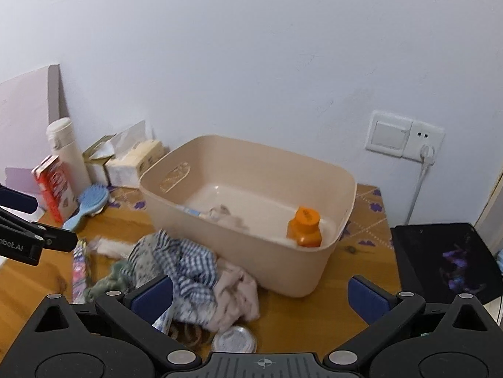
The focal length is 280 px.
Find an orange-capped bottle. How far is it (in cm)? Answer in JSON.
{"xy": [303, 227], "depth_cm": 33.2}
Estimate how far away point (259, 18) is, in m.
0.378
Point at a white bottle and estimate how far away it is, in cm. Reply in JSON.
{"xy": [59, 132], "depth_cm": 39.0}
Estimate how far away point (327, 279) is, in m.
0.361
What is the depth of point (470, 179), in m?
0.469
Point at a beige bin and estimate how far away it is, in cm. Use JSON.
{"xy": [262, 184], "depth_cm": 45.1}
